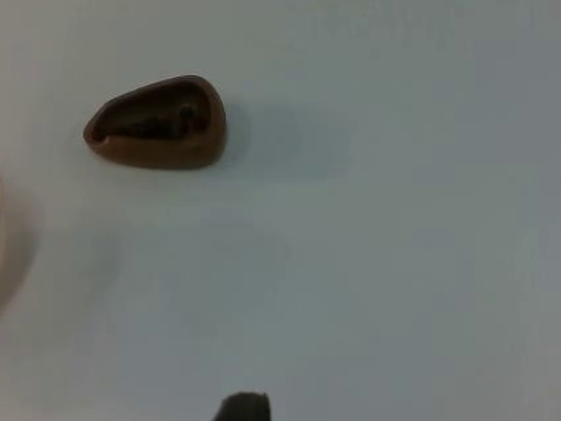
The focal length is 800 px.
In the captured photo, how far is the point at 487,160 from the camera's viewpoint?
53.2cm

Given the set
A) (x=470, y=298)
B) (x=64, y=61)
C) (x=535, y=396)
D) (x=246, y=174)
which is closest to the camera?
(x=535, y=396)

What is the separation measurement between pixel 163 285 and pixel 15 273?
0.298ft

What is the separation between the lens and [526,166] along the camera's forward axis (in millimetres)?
526

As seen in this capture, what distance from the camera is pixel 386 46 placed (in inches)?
24.37

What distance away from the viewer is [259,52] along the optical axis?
62.4 centimetres

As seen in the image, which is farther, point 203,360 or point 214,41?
point 214,41

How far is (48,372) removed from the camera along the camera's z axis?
0.443m

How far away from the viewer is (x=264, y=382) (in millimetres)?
431

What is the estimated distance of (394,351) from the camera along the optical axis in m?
0.438

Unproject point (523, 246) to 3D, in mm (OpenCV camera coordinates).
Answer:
(146, 22, 482)

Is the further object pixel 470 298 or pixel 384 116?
pixel 384 116

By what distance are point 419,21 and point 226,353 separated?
0.330 m

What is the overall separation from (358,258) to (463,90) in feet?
0.568

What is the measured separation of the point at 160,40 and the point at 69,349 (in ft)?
0.927

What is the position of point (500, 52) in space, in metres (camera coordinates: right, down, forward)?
(0.166, -0.119, 0.606)

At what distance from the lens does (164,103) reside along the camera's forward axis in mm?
553

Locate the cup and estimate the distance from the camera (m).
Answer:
(156, 126), 0.545 m
